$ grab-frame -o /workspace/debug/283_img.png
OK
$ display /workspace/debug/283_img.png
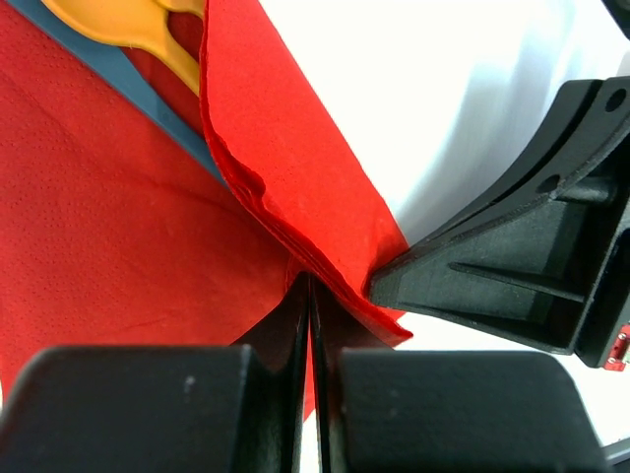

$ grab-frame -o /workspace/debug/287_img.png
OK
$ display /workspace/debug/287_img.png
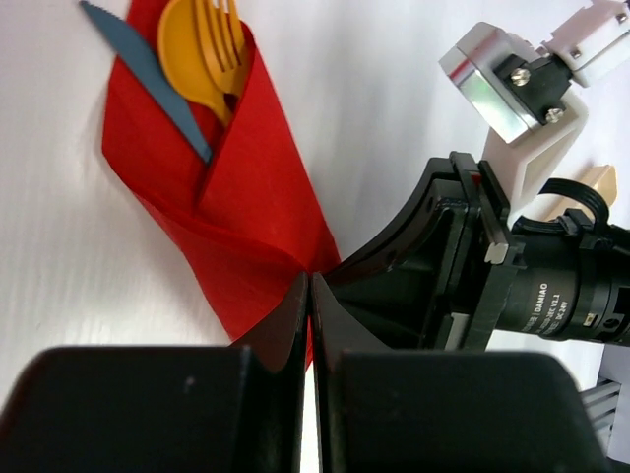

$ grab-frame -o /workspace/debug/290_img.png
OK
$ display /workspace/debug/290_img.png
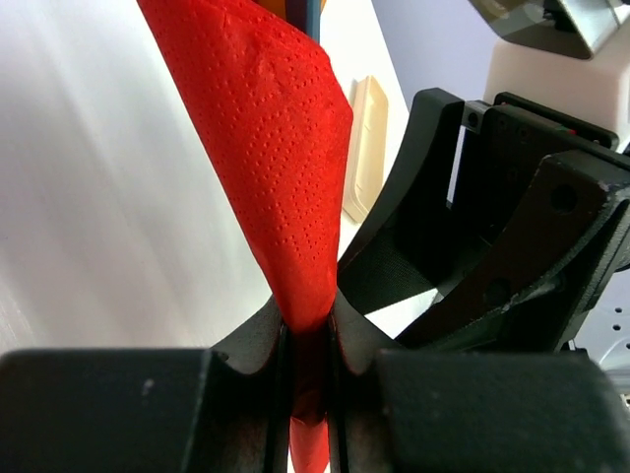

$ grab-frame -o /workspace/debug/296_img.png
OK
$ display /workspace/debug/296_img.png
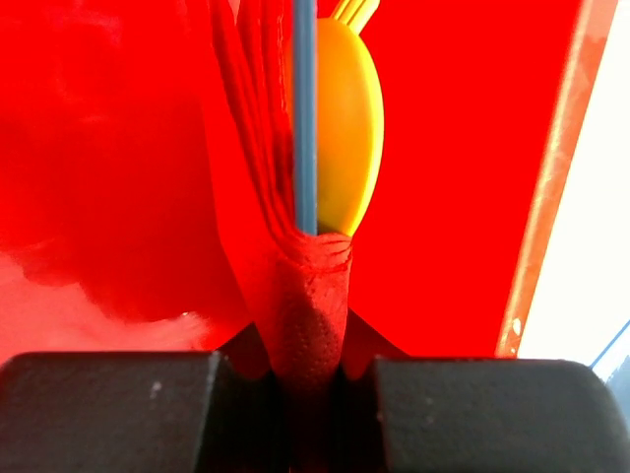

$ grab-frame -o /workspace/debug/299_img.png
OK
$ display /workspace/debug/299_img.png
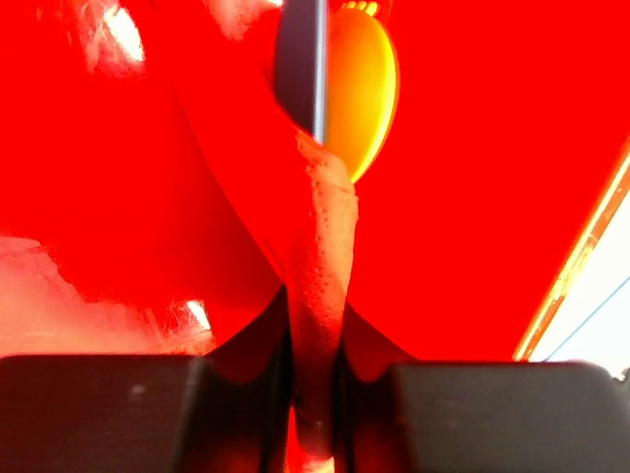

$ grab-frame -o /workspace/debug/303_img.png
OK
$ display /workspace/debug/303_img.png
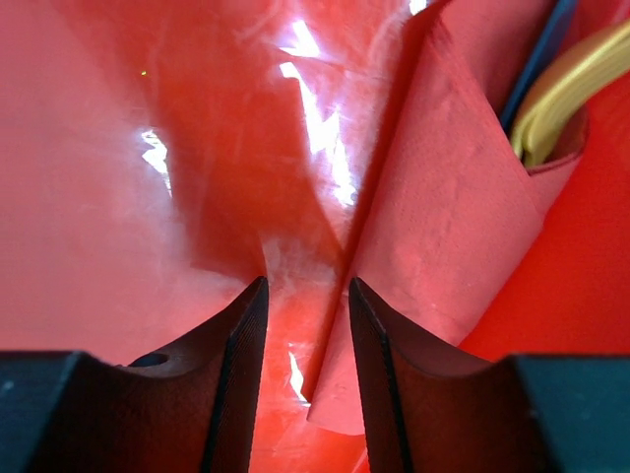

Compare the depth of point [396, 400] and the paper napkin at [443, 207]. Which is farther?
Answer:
the paper napkin at [443, 207]
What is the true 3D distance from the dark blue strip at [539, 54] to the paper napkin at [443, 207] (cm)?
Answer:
5.4 centimetres
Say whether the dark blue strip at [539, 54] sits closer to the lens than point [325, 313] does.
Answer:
yes
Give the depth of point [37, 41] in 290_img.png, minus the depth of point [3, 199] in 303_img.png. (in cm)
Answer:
5.7 centimetres
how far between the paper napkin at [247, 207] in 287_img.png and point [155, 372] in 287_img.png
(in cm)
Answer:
17.0 centimetres
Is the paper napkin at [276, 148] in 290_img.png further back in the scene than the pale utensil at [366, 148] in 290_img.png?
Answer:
no
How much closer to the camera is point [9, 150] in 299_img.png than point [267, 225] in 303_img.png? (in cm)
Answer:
5.8 centimetres
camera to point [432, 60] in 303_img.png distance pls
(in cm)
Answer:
11.2 centimetres
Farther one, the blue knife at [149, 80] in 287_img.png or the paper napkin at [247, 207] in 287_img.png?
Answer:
the paper napkin
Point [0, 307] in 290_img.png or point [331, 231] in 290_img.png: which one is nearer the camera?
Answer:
point [331, 231] in 290_img.png
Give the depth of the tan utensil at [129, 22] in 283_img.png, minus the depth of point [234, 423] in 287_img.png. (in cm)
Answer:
7.6 centimetres
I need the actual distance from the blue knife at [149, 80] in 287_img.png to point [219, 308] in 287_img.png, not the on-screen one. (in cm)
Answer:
11.2 centimetres
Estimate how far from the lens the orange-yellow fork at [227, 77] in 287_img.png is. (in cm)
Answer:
18.8 centimetres
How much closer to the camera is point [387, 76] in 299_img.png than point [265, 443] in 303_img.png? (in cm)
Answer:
10.2 centimetres
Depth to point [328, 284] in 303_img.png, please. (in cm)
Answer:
16.1 centimetres
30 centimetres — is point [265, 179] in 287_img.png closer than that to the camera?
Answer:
yes
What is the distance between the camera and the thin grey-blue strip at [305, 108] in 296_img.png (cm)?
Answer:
6.2 centimetres
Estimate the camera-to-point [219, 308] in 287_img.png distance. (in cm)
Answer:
19.7 centimetres
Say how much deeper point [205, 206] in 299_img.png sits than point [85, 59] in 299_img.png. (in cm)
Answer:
3.2 centimetres
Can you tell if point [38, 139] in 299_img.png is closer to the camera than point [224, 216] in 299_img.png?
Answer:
yes
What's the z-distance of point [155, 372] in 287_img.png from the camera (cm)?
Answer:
3.3 centimetres
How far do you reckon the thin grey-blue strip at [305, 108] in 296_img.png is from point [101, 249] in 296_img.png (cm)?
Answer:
8.5 centimetres
